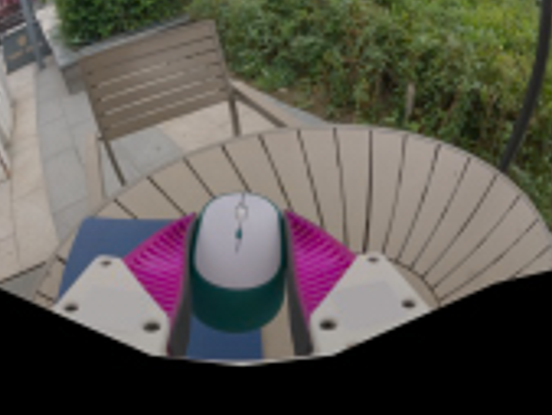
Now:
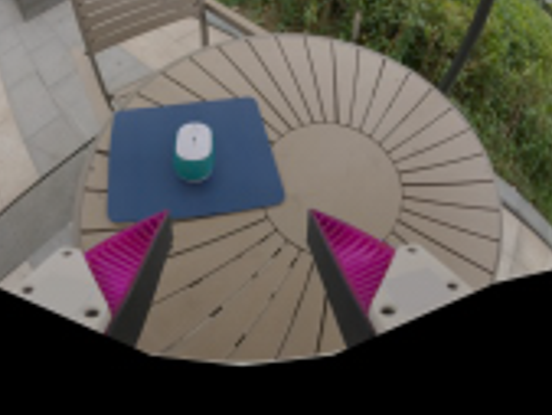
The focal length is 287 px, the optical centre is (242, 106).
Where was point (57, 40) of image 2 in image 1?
hidden
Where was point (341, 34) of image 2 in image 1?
[394, 111]
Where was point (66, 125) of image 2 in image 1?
[96, 206]
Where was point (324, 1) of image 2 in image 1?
[375, 76]
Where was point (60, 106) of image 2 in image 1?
[93, 185]
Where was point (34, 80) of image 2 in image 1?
[71, 155]
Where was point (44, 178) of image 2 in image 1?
hidden
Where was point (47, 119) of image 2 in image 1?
[78, 196]
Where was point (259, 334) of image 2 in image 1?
out of view
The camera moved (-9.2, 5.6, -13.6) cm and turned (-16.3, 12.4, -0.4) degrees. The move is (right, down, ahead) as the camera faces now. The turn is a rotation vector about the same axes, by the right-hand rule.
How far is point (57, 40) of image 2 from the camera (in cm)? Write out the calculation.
Same point in image 1: hidden, so can't triangulate
Estimated depth ≈ 184.3 cm
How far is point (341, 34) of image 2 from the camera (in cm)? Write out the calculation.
Same point in image 1: (394, 111)
Lens distortion: too large to triangulate
Estimated depth ≈ 175.0 cm
